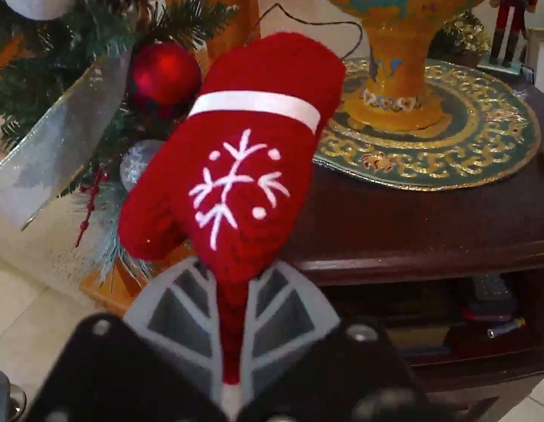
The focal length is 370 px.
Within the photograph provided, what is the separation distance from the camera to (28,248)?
1012 millimetres

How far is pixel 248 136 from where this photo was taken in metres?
0.11

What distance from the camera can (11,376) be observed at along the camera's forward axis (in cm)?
84.2

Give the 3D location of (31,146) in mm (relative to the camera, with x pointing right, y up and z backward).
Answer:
(-226, 56, -308)

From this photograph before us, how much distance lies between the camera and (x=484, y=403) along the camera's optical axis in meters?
0.40

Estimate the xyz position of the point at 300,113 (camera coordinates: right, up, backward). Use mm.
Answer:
(10, 31, -119)

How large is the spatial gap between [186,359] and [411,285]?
318 millimetres

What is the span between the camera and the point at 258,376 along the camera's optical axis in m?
0.07

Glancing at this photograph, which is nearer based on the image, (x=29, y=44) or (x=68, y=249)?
(x=29, y=44)

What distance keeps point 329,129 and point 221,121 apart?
0.23 metres

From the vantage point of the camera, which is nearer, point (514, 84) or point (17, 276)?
point (514, 84)

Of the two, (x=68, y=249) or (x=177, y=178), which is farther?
(x=68, y=249)

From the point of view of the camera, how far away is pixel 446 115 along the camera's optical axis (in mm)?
334

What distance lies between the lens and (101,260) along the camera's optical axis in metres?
0.47

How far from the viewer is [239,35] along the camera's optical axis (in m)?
0.85

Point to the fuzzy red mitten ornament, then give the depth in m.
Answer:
(237, 150), 0.107 m

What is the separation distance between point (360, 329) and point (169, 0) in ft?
2.74

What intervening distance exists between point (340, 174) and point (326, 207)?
0.124 ft
